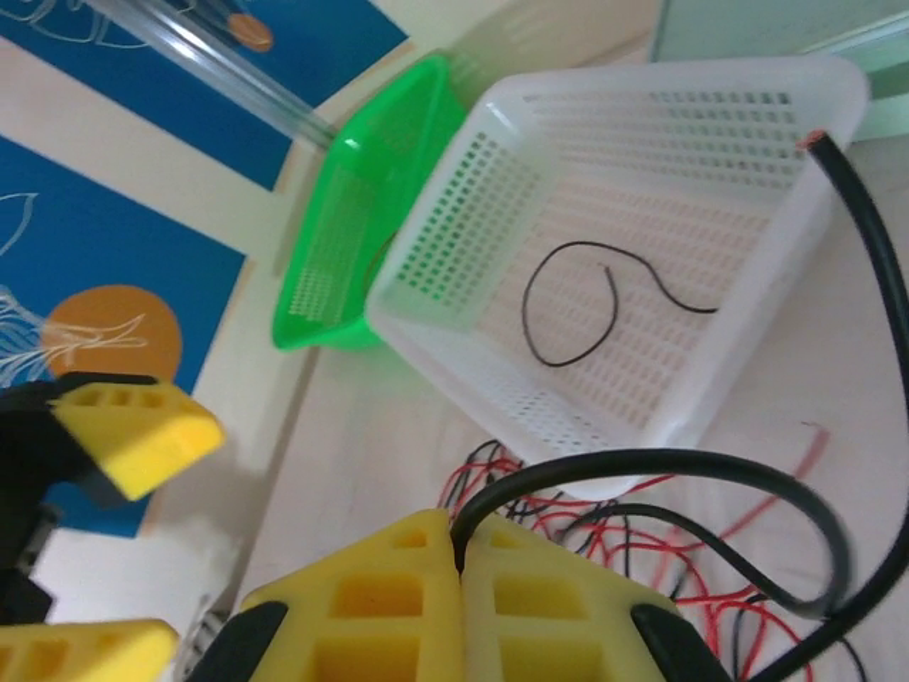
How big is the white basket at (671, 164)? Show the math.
Actual size ≈ 26.3 cm
Opposite edges: (491, 432), (713, 61)
Size in pixels = √((713 − 491)² + (432 − 61)²) = 432 px
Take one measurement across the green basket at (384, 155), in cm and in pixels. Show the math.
Actual size ≈ 37.7 cm
Opposite edges: (315, 345), (426, 58)
Size in pixels = √((426 − 315)² + (345 − 58)²) = 308 px
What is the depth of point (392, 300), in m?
0.537
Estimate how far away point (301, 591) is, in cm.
6.7
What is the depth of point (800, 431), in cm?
32.0
